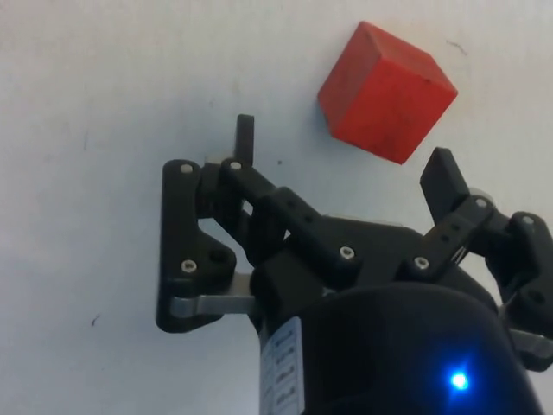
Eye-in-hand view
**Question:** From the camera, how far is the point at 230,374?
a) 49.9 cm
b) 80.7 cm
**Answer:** a

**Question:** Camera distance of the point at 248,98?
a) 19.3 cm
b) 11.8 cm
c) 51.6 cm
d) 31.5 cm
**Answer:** d

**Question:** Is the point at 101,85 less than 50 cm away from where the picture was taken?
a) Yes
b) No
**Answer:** a

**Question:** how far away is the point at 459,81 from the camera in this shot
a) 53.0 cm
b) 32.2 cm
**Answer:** b

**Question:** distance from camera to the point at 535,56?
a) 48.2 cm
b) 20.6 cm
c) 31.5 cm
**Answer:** c

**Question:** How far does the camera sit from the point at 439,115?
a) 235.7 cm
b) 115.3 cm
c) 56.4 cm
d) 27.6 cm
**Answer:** d

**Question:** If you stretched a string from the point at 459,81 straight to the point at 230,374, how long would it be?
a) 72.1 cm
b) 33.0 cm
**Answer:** b

